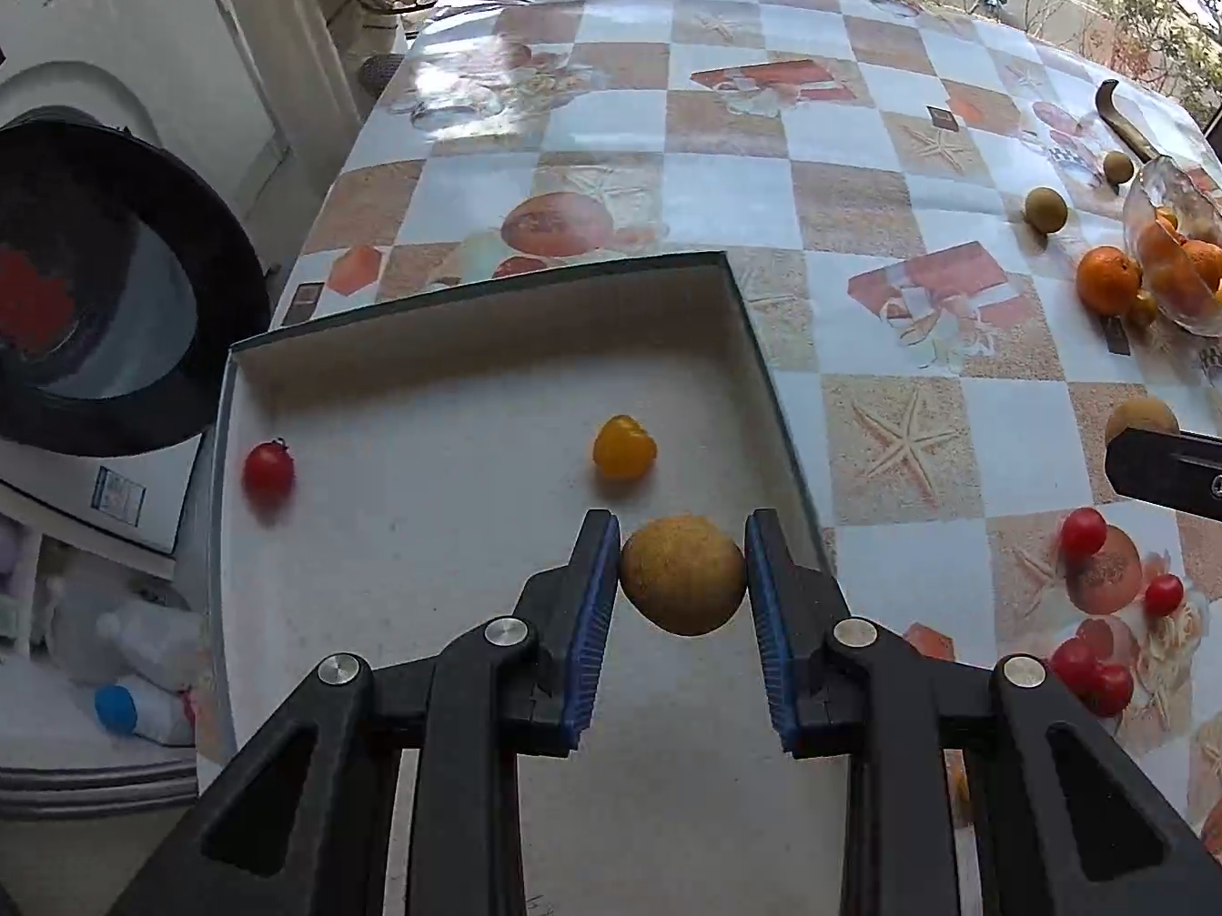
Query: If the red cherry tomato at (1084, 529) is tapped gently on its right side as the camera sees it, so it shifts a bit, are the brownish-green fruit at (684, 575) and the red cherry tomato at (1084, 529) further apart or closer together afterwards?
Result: closer together
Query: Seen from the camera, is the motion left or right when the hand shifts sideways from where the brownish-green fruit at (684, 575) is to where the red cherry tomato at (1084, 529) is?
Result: right
